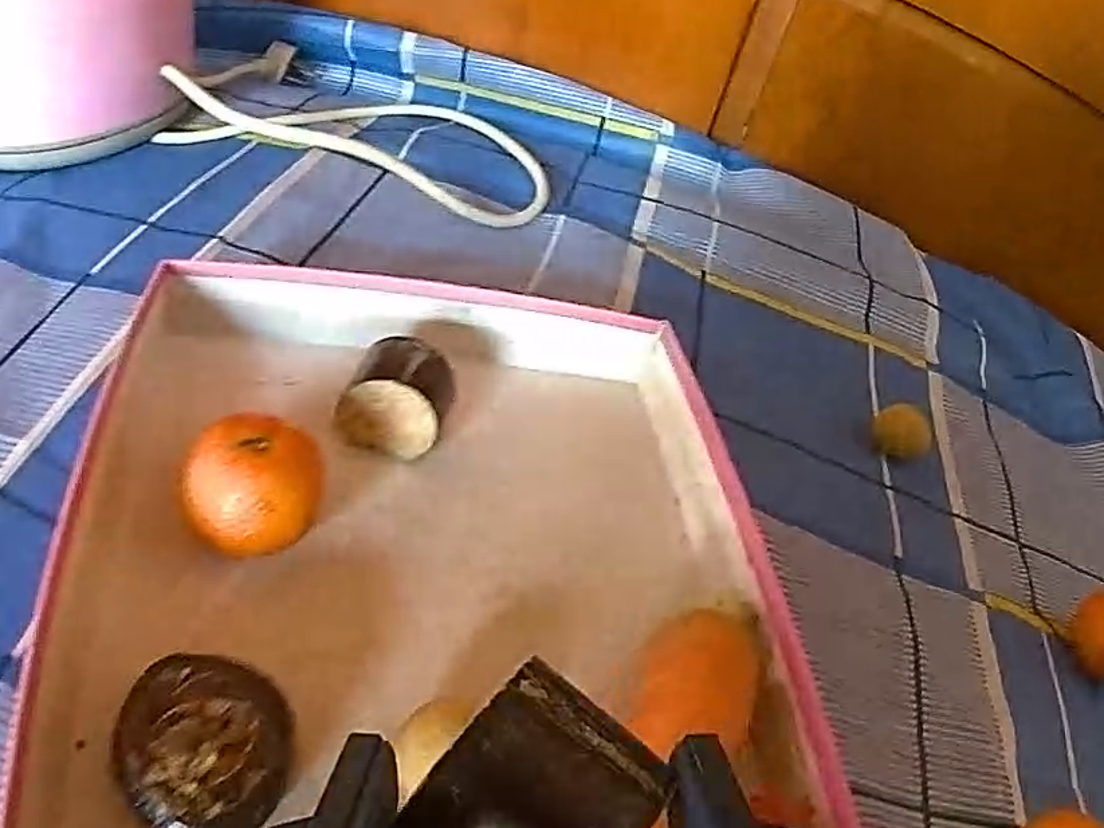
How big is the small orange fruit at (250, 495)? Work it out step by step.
Real span ~ 3.7 cm
Endpoints: (250, 414), (250, 556)
Span in the image = 556 - 414 = 142 px
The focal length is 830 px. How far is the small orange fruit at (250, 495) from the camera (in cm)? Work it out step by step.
Depth = focal length * real span / span in the image = 830 * 3.7 / 142 = 21.6 cm
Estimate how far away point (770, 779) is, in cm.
20.4
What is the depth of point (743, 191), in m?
0.475
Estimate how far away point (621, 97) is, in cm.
47.9
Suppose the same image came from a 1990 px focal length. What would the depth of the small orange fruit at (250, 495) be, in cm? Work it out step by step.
Depth = focal length * real span / span in the image = 1990 * 3.7 / 142 = 51.9 cm
